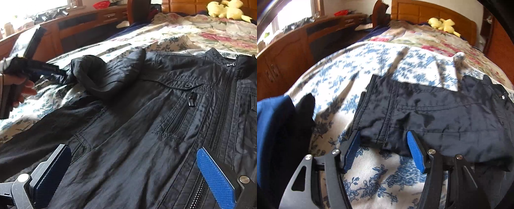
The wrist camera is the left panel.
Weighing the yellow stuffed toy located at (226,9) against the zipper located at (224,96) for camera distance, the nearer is the zipper.
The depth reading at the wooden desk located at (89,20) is 128.9 centimetres.
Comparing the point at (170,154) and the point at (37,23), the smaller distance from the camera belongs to the point at (170,154).
